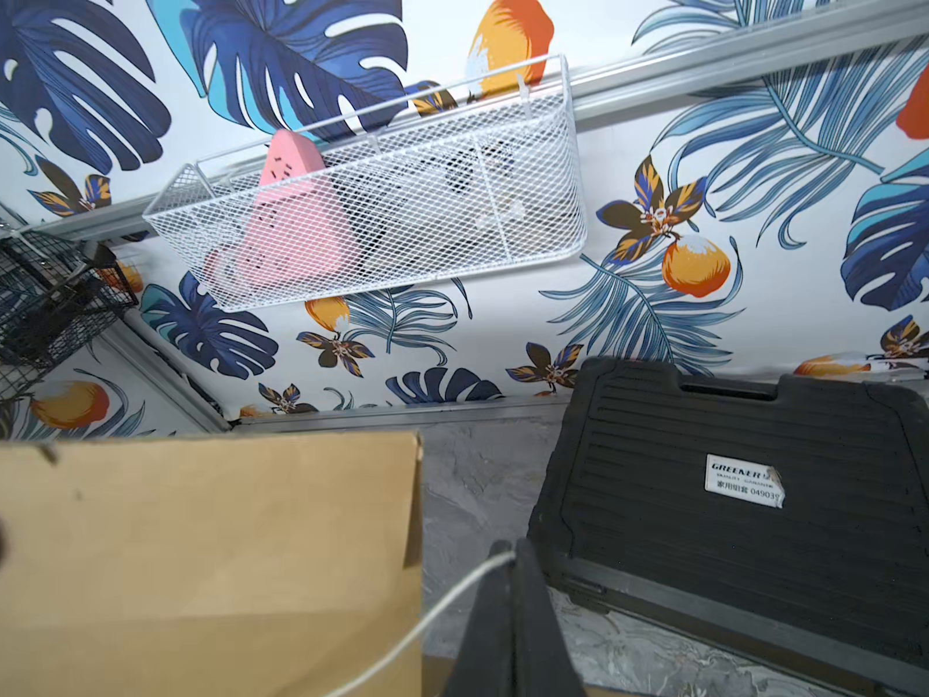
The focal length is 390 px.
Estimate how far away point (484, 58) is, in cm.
35.6
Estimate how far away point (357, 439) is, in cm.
11.8
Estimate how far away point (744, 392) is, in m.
0.474
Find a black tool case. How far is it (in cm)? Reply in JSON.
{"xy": [847, 586], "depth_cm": 31.6}
